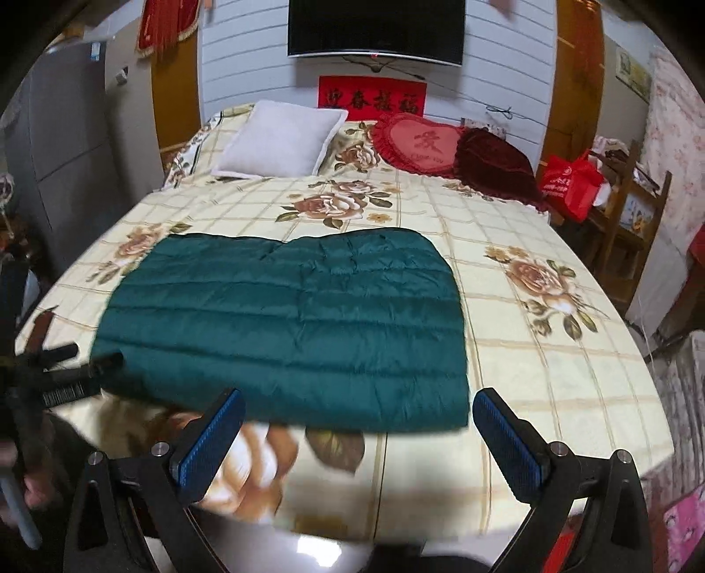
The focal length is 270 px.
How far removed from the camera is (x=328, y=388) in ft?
0.702

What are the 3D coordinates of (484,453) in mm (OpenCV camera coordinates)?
(133, 143, 229)

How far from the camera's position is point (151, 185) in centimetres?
125.0

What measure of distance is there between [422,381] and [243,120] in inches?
47.75

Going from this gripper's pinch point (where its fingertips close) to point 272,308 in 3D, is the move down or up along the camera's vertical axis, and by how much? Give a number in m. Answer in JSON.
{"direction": "up", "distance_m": 0.041}

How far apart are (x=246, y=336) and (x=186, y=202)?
0.734 m

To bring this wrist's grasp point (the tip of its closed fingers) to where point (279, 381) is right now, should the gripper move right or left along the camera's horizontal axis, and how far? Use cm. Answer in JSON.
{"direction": "left", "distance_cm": 6.2}

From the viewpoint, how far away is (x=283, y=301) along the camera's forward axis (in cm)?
24.9

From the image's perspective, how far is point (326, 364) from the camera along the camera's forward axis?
22.0 centimetres

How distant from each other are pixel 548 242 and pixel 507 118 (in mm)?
838

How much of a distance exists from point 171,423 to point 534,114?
1.668 m

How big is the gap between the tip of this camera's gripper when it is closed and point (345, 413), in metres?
0.097

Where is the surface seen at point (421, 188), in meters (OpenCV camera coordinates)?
(0.208, -0.392, 0.772)

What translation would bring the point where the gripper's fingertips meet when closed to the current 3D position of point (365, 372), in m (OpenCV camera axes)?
(0.008, 0.013, 0.095)

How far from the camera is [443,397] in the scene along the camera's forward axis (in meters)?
0.223

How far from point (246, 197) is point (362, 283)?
58.3 cm

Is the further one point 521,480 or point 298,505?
point 298,505

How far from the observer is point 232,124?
873 mm

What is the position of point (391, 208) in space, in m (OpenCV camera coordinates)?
(0.092, -0.259, 0.632)

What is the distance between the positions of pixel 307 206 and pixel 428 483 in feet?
2.026

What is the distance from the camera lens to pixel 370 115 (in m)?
1.016

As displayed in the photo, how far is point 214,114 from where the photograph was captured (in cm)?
98.9

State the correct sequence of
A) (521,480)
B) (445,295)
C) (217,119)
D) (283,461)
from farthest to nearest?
(217,119) > (445,295) > (283,461) > (521,480)

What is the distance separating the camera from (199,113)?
948 millimetres

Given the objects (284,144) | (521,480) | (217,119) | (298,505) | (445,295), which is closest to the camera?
(521,480)

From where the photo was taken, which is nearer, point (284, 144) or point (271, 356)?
point (271, 356)
